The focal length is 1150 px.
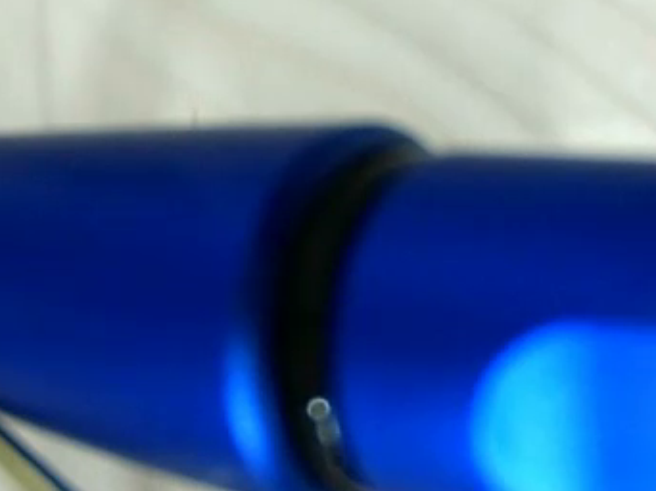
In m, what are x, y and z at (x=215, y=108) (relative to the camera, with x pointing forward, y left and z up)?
(0.169, 0.017, 0.020)

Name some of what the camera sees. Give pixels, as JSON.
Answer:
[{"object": "pen", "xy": [432, 332]}]

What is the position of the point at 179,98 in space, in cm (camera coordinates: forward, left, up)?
(17.2, 2.3, 2.2)

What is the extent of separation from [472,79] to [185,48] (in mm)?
53

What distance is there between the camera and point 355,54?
0.148 m

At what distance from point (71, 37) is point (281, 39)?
5.3cm

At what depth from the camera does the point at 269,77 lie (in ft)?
0.519

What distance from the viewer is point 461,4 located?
0.136m

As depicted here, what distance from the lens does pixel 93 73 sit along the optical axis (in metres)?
0.186

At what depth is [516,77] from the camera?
5.19 inches

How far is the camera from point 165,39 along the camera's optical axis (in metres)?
0.173

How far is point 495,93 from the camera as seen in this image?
0.439 ft

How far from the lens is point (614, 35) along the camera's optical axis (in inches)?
4.83
